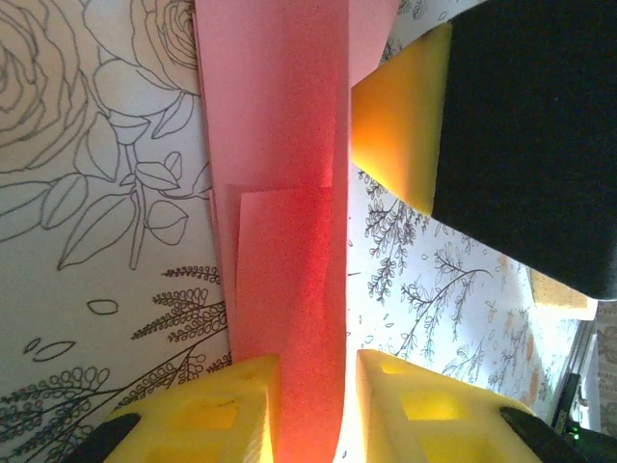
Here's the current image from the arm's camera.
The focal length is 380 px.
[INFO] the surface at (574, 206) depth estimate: 0.062 m
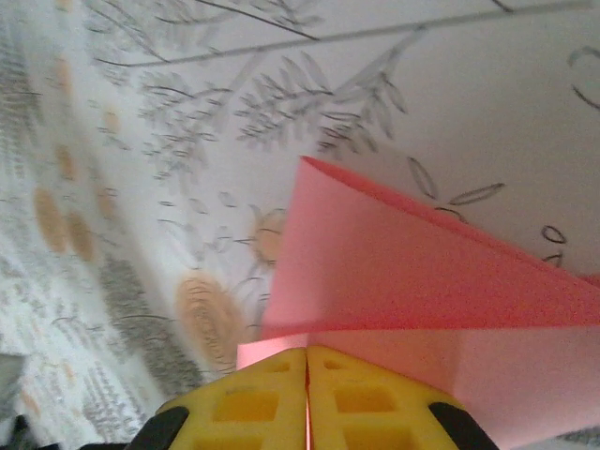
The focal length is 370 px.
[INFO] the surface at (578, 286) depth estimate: 0.060 m
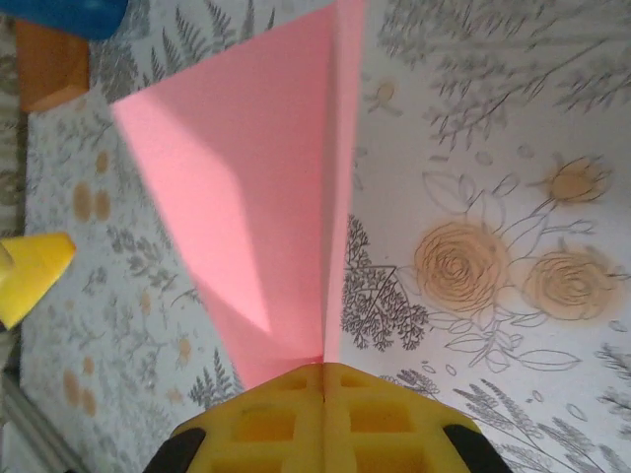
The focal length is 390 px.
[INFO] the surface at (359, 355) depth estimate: 0.200 m
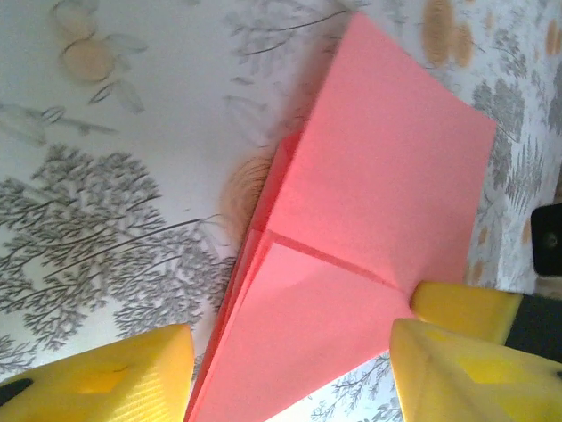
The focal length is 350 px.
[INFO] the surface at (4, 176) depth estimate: 0.088 m
